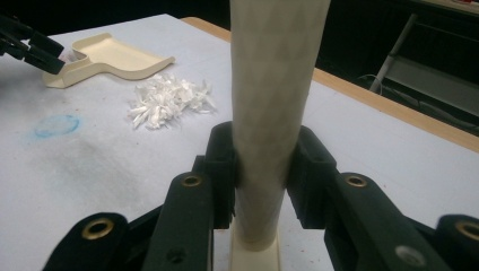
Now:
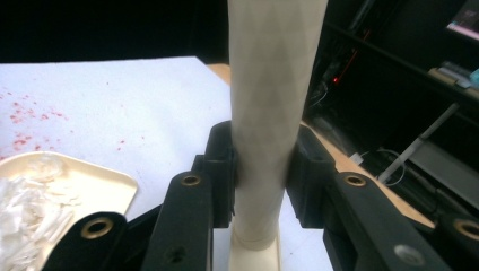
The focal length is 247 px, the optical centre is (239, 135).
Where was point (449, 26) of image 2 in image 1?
out of view
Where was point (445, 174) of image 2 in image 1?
[418, 82]
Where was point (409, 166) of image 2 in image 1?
[388, 86]
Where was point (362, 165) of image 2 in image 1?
hidden
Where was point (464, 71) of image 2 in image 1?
out of view
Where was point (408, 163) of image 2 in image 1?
[386, 81]
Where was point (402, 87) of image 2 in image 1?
[368, 13]
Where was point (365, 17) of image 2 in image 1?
out of view
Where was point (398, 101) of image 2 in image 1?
[367, 27]
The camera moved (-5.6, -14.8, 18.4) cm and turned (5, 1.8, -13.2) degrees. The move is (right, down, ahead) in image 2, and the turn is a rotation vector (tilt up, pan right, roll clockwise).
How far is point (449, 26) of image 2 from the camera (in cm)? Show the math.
Match in image 1: out of view, so can't triangulate
Depth ~ 133.3 cm
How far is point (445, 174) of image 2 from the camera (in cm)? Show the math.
Match in image 1: (418, 82)
Lens distortion: small
With the camera's turn undone = (418, 82) rotated by (-5, -1.8, 13.2) degrees = (410, 145)
Disparity in x = 410 - 445 = -35 px
Pixels from centre = 410 - 239 = 171 px
Depth = (focal length * move right - pixels from centre * move ahead) / disparity = (247 * (-5.6) - 171 * 18.4) / (-35) = (-1383.2 - 3146.4) / (-35) = -4529.6 / (-35) = 129.4 cm
